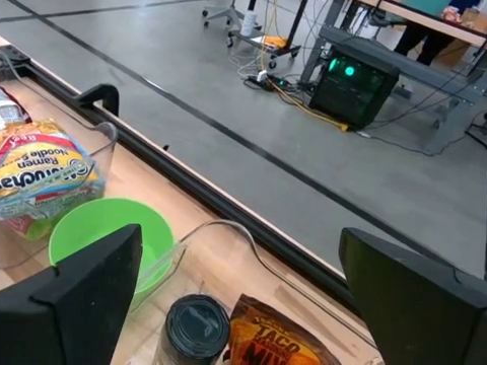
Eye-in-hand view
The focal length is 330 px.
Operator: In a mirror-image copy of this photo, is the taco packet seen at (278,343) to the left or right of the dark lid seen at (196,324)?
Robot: left
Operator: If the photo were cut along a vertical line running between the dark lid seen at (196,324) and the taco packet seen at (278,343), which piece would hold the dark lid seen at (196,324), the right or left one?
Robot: left
